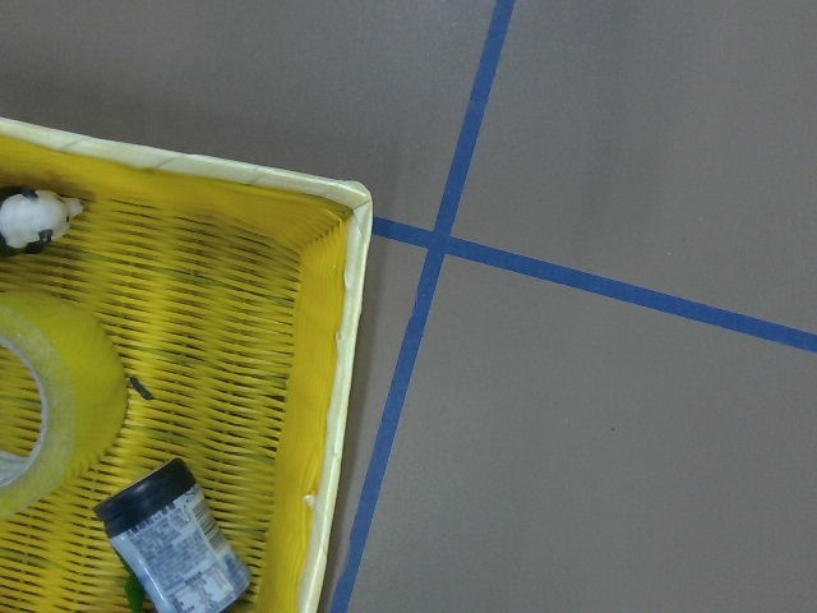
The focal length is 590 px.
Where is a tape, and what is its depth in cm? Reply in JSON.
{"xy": [60, 344], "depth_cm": 28.7}
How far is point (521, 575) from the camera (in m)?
0.344
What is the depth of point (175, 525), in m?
0.296
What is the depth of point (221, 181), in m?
0.262
